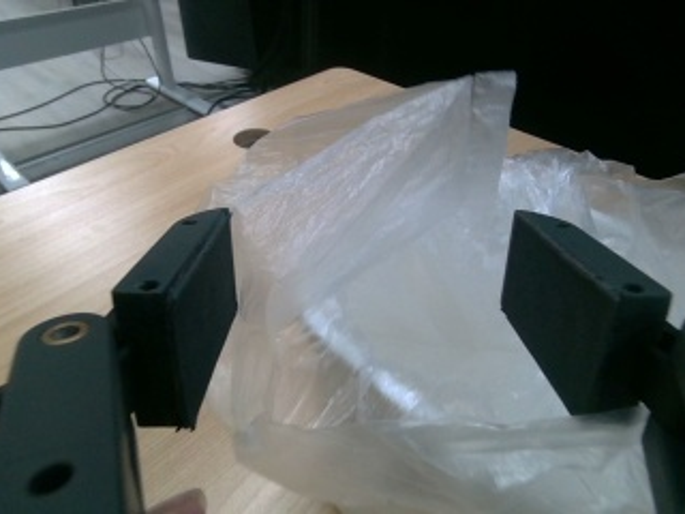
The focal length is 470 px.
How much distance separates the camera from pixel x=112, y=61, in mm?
2188mm.

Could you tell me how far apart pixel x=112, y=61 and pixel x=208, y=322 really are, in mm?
2533mm.

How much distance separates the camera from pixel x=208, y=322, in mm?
89mm.

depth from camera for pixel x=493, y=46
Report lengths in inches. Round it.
48in.

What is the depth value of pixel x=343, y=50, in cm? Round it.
156cm.

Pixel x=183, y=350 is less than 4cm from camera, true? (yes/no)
No.

